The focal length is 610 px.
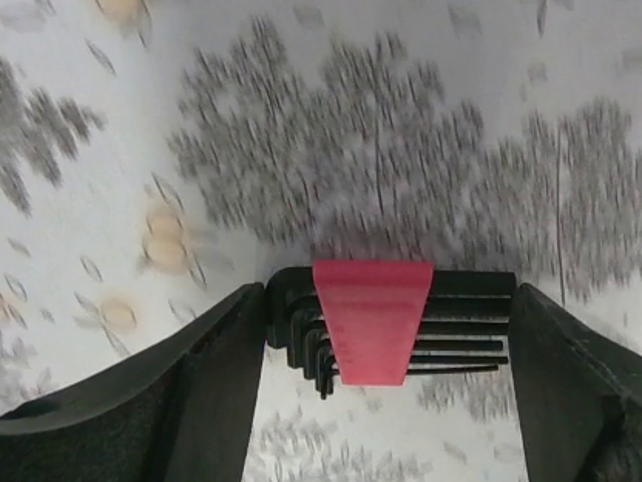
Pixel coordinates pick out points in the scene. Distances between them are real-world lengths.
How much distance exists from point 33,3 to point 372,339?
104 mm

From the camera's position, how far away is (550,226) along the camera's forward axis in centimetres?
13.9

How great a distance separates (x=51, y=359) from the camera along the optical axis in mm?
173

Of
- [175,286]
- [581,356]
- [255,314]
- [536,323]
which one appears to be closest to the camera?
[581,356]

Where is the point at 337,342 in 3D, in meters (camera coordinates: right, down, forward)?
(0.004, 0.024, 0.144)

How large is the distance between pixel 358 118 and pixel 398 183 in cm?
1.8

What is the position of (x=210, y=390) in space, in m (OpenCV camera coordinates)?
(-0.018, 0.025, 0.105)

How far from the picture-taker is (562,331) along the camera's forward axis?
10.3 centimetres

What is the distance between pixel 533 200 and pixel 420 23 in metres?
0.048

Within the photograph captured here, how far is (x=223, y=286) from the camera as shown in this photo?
157mm

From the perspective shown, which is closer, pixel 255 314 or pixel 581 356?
pixel 581 356

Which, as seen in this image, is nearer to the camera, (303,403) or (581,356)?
(581,356)

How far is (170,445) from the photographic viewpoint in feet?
0.285

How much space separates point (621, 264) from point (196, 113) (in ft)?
0.349

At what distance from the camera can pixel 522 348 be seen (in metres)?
0.128

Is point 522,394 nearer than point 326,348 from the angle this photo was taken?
Yes

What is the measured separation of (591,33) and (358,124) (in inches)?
2.11

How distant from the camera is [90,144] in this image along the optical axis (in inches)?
5.72

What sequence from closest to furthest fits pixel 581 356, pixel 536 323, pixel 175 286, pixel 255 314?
1. pixel 581 356
2. pixel 536 323
3. pixel 255 314
4. pixel 175 286

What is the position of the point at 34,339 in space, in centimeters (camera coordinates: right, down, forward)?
(-7.6, 2.6, 17.1)

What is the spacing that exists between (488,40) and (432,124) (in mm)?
21

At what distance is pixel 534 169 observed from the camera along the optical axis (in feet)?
0.438

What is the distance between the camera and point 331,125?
5.35 inches
